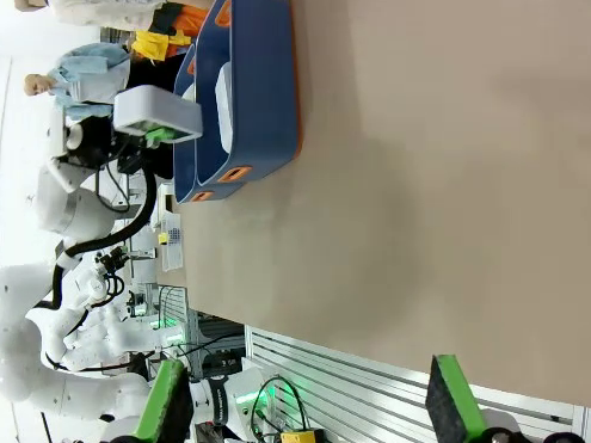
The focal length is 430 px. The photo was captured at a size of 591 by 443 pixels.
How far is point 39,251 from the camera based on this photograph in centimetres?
435.0

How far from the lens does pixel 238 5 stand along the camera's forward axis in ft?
1.723

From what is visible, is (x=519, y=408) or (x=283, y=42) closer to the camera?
(x=519, y=408)

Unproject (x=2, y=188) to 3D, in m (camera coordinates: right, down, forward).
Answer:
(-3.398, -0.452, 4.228)

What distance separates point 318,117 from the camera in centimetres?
51.3

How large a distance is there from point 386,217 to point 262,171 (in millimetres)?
273

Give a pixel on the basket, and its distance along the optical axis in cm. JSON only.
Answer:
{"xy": [263, 78], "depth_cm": 53.1}

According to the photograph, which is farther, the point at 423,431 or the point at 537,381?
the point at 423,431

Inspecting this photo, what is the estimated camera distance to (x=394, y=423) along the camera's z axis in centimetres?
58.9

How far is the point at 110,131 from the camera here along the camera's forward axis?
25.20 inches

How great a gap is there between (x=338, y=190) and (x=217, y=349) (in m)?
1.746

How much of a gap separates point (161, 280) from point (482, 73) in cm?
237.0

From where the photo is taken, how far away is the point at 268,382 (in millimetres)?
981

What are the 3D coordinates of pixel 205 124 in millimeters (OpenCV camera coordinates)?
(-146, -160, 689)

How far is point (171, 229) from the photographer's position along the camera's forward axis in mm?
2053

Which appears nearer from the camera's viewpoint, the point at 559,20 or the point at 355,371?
the point at 559,20

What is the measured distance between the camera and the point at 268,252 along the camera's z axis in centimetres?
65.4

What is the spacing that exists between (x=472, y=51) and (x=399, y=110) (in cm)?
9.7
